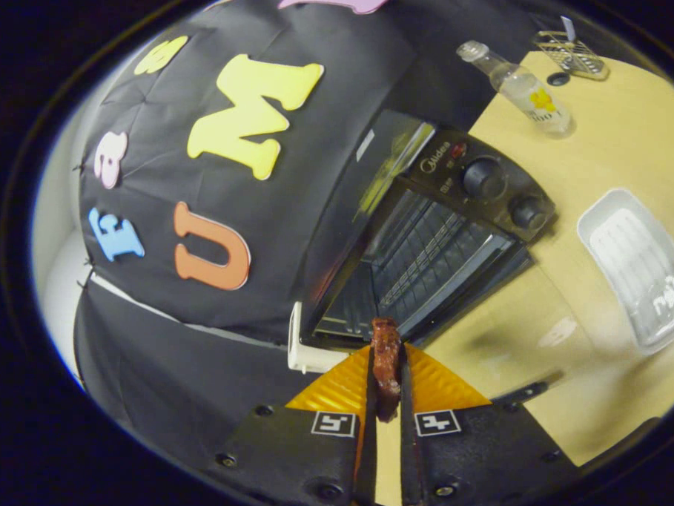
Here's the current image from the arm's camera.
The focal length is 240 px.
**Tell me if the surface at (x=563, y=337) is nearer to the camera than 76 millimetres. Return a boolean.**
False

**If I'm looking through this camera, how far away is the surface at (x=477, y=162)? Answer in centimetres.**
15.2 centimetres.

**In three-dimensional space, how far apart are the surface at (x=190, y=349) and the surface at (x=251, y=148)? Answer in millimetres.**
862 millimetres.

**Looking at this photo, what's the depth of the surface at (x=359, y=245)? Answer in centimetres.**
22.2 centimetres.

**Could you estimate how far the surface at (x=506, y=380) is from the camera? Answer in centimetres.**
20.5 centimetres.

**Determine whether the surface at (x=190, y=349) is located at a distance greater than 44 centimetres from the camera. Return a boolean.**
True

